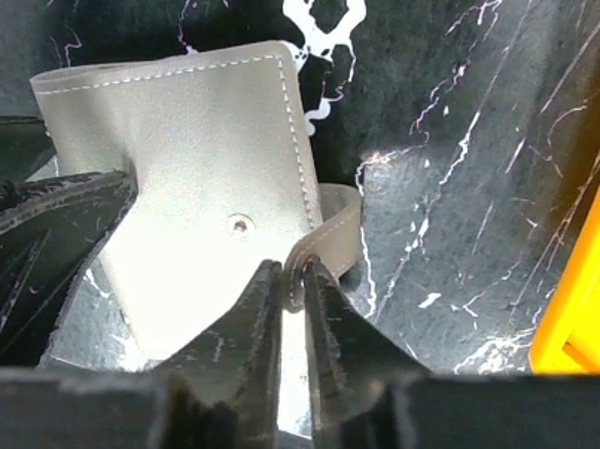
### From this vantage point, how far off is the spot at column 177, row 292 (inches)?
7.6

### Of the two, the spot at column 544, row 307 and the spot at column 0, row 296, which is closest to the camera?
spot at column 0, row 296

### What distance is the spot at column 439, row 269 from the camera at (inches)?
7.5

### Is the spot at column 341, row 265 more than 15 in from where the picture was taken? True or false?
false

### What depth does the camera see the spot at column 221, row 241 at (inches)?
7.0

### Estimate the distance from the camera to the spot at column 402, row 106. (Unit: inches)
6.4

